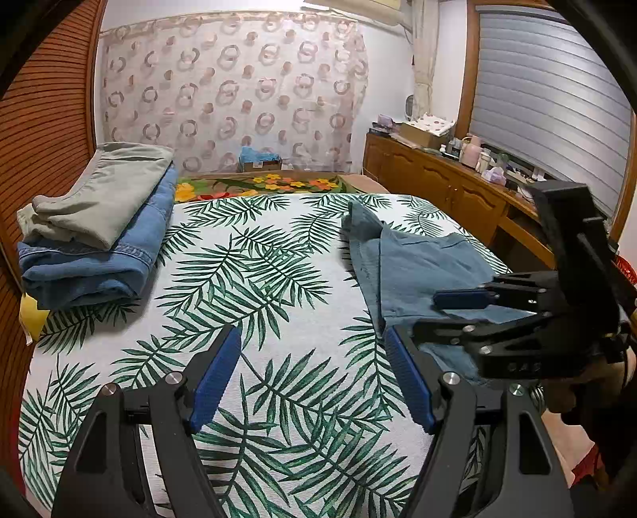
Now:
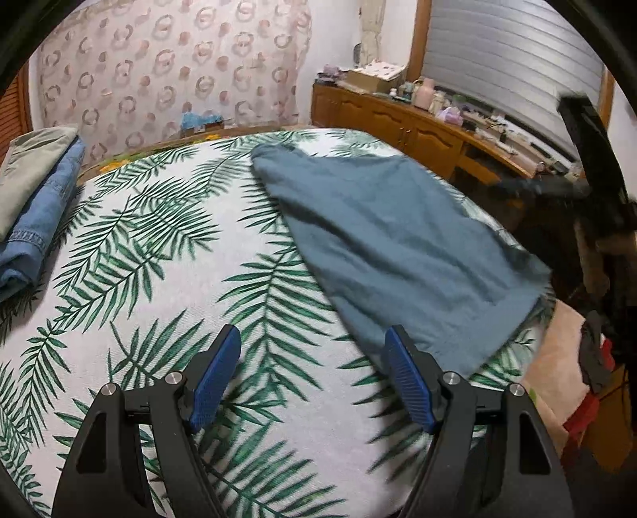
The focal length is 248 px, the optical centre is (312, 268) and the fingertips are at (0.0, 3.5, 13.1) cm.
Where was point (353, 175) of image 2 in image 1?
[427, 251]
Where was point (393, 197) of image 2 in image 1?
[458, 272]
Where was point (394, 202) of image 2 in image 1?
[459, 276]
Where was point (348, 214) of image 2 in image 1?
[425, 285]
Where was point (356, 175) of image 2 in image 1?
[430, 251]
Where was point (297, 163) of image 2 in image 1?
[387, 235]
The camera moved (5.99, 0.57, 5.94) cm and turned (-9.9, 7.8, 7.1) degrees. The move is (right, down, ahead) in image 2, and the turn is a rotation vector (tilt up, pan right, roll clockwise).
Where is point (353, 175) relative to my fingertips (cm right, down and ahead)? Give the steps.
Match in image 1: (427, 251)
Lens distortion: too large to triangulate
Depth ≈ 25.9 cm
Right of the camera ≈ 4.6 cm
Down from the camera ≈ -10.3 cm
Offset = (right, down, depth) − fingertips = (4.6, -10.3, 25.9) − (0.0, 3.5, 13.1) = (4.6, -13.8, 12.8) cm
Between the fingers? no
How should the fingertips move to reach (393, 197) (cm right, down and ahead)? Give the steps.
Match in image 1: (458, 272)
Lens distortion: too large to triangulate
Depth ≈ 23.7 cm
Right of the camera ≈ 8.3 cm
Down from the camera ≈ -7.3 cm
Offset = (right, down, depth) − fingertips = (8.3, -7.3, 23.7) − (0.0, 3.5, 13.1) = (8.3, -10.8, 10.6) cm
Between the fingers? no
